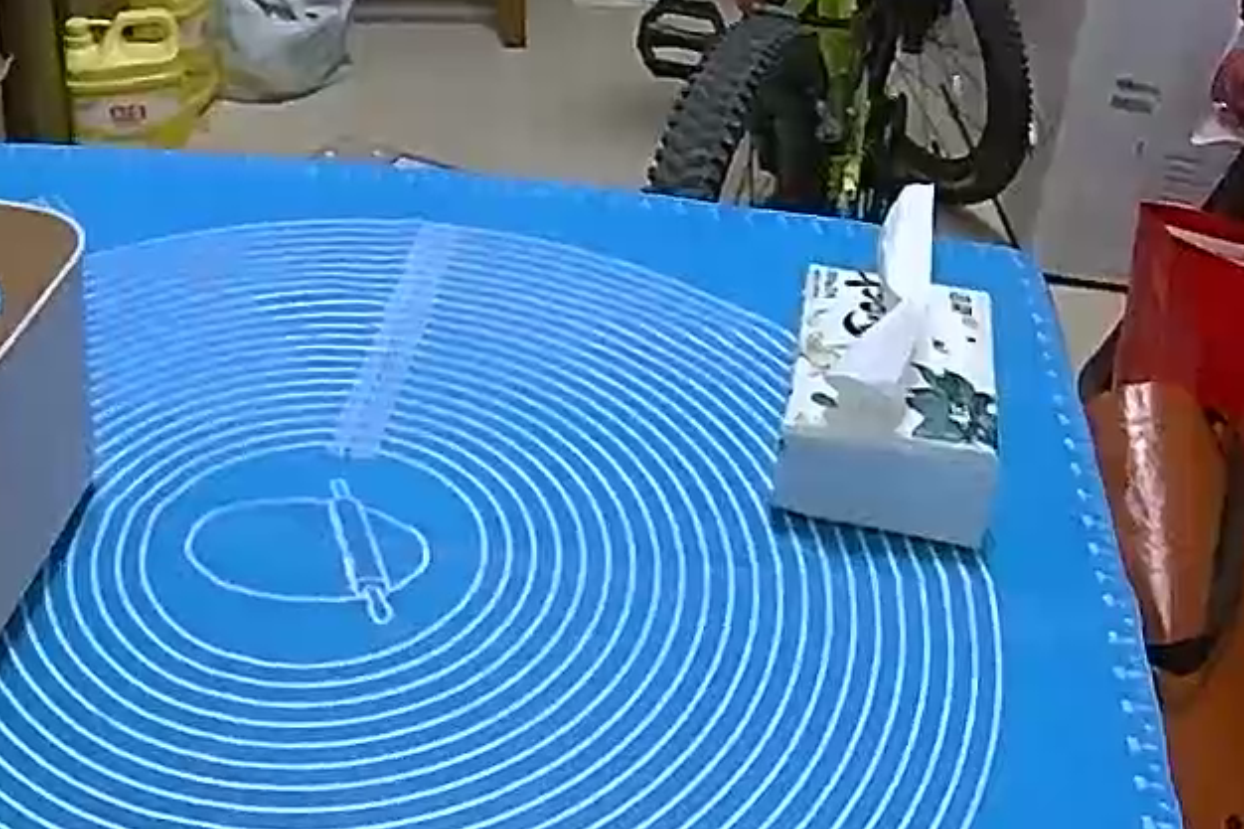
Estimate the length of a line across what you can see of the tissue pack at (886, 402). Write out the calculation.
Real size ≈ 8.9 cm
Opposite edges: (790, 386), (996, 421)
Size in the image = √((996 - 790)² + (421 - 386)²) = 209 px
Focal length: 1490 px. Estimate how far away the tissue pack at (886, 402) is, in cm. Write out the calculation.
Distance = focal length · real size / size in the image = 1490 · 8.9 / 209 = 63.4 cm
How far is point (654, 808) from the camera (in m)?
0.508
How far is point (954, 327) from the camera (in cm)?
64.4
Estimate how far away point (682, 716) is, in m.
0.539
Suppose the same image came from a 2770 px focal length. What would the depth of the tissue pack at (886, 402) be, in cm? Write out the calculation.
Distance = focal length · real size / size in the image = 2770 · 8.9 / 209 = 118.0 cm
